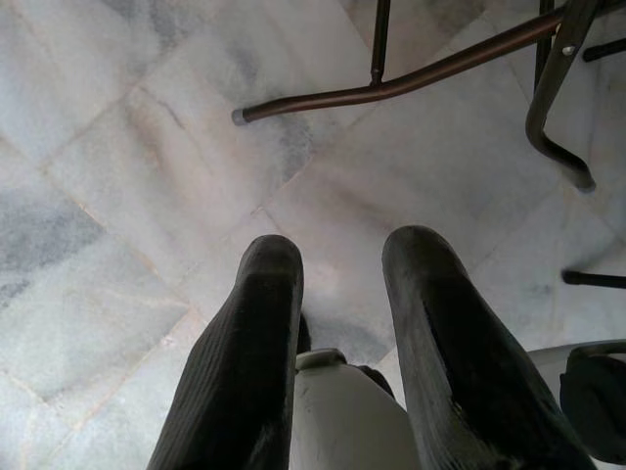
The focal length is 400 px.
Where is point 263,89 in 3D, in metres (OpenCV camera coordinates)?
(-0.088, -0.240, 0.654)

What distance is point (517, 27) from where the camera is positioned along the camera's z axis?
1.256 feet

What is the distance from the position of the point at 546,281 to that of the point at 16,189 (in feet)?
2.92

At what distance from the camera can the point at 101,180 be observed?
2.034 ft

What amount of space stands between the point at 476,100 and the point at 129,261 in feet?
2.12

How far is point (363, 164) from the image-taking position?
67.0cm

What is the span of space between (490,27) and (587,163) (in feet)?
1.00

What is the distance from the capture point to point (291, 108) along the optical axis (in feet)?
1.89

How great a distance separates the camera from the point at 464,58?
0.42m

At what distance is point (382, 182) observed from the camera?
2.206 ft

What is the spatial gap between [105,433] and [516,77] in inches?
35.99

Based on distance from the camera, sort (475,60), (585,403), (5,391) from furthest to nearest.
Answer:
(5,391) → (475,60) → (585,403)

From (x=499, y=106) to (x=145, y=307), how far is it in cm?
69.3

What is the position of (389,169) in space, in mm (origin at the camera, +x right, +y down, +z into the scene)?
(124, -111, 674)

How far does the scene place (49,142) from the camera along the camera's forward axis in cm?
61.3

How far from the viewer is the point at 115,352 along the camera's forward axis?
2.016ft

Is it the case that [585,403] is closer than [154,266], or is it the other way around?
[585,403]

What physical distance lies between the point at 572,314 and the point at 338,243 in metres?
0.45

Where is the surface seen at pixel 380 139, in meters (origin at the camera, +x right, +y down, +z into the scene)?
(0.109, -0.162, 0.674)

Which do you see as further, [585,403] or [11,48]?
[11,48]

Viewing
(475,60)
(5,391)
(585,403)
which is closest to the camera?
(585,403)

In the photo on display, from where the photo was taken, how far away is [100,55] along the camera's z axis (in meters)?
0.63

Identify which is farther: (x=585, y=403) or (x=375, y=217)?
(x=375, y=217)
